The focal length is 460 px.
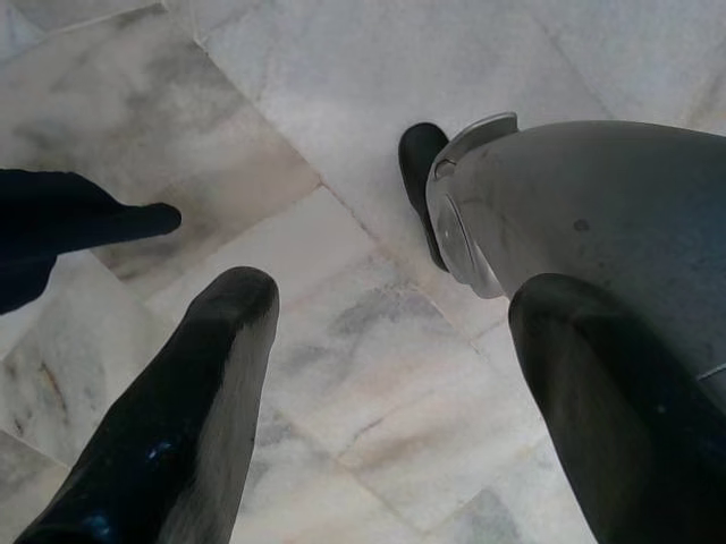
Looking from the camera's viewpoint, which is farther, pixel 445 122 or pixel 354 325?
pixel 354 325

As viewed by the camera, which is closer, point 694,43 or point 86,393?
point 694,43

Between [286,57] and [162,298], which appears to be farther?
[162,298]

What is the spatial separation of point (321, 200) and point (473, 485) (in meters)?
0.48

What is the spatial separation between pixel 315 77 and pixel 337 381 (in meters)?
0.41

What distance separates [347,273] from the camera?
612mm

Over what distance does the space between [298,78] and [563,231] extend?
51.8 centimetres

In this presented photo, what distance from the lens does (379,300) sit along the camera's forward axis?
619mm

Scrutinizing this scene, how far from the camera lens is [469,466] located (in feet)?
2.21

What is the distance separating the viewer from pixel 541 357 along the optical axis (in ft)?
0.30

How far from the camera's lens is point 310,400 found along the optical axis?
65.8cm

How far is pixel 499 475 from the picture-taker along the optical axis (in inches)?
26.60

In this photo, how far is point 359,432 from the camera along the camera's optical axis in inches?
26.26

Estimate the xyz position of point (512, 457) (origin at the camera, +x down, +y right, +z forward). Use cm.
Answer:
(27.4, 21.7, 66.8)

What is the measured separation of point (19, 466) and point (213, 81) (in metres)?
0.67

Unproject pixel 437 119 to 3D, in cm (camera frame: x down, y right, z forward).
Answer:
(-19.0, 8.9, 56.1)

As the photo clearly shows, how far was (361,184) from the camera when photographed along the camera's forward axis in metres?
0.58

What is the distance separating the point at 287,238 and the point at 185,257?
144 millimetres

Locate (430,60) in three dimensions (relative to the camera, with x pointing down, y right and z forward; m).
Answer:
(-0.256, 0.078, 0.545)

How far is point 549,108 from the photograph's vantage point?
0.55 metres

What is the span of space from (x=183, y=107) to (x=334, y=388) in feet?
1.40
